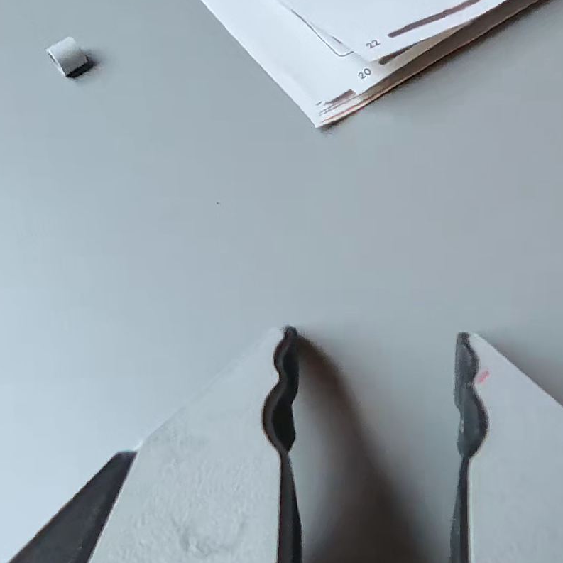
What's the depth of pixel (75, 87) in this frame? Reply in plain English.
Pixel (75, 87) is at a depth of 19.6 centimetres.
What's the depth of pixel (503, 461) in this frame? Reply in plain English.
Pixel (503, 461) is at a depth of 8.3 centimetres.
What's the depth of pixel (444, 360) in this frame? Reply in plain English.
Pixel (444, 360) is at a depth of 15.0 centimetres.
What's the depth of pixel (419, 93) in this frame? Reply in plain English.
Pixel (419, 93) is at a depth of 18.8 centimetres.
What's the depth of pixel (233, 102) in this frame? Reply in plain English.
Pixel (233, 102) is at a depth of 19.0 centimetres.
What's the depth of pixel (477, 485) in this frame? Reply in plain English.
Pixel (477, 485) is at a depth of 7.8 centimetres.
